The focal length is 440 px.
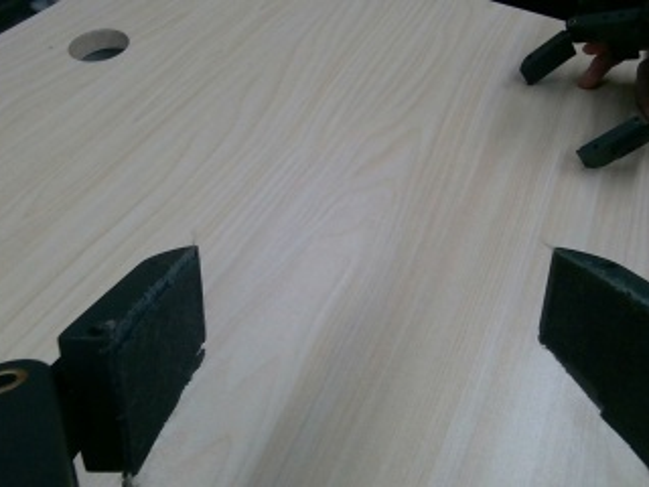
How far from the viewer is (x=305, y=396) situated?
0.21 meters

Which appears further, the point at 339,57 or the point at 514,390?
the point at 339,57

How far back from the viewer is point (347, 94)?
13.56 inches

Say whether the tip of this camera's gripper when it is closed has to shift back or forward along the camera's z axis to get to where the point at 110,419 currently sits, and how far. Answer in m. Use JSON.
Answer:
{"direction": "back", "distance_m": 0.047}

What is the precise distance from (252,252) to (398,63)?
0.22 metres

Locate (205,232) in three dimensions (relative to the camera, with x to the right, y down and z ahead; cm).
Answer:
(-7.1, -0.7, 26.8)

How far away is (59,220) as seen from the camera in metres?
0.27

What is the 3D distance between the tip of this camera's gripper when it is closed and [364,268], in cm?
14.2

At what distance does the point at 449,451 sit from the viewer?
0.20 metres

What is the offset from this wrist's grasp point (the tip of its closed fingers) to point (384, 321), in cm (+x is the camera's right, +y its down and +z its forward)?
(2.0, 3.5, 12.4)

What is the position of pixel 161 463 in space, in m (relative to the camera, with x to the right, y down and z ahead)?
(-0.073, 0.098, 0.197)

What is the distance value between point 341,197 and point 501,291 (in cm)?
11.2

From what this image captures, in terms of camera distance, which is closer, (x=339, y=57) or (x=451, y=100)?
(x=451, y=100)

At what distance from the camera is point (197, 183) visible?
0.29 m

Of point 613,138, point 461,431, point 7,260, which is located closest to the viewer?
point 461,431

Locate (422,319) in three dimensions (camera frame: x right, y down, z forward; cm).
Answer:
(5.3, 4.1, 23.8)

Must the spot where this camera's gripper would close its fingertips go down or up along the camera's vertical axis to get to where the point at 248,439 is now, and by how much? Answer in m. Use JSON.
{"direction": "down", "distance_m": 0.083}

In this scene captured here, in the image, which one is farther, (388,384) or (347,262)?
(347,262)

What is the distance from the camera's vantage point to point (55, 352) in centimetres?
22.5

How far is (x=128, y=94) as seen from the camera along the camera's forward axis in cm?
34.0

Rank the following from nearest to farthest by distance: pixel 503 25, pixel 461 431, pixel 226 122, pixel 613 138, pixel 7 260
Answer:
1. pixel 461 431
2. pixel 7 260
3. pixel 613 138
4. pixel 226 122
5. pixel 503 25

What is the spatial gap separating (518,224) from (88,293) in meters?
0.26

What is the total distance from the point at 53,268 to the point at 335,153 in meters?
0.19

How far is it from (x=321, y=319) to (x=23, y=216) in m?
0.20

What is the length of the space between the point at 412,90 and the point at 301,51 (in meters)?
0.10

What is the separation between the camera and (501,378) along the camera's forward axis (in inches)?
8.68

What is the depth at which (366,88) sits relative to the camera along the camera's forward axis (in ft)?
1.15
